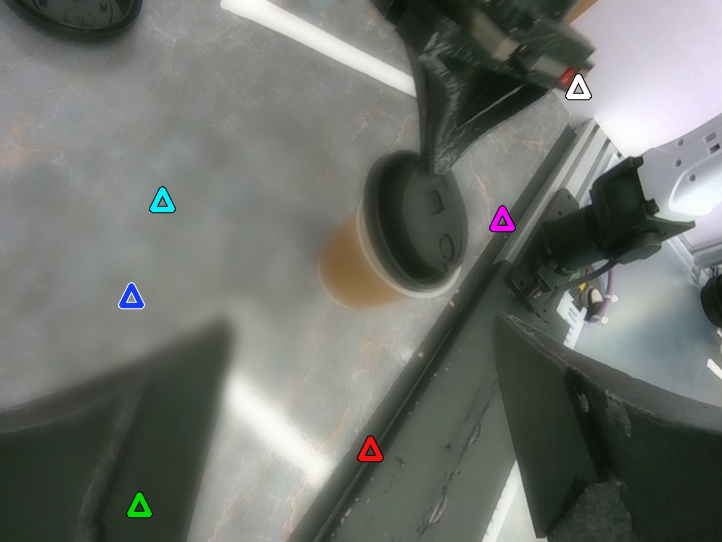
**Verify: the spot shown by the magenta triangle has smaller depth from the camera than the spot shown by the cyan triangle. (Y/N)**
N

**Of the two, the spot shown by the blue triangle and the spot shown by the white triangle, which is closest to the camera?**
the spot shown by the blue triangle

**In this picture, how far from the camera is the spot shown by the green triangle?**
89 millimeters

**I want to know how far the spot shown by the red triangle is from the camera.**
352 millimeters

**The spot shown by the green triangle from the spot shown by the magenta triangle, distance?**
489 millimeters

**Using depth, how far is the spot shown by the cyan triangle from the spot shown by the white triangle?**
650 millimeters

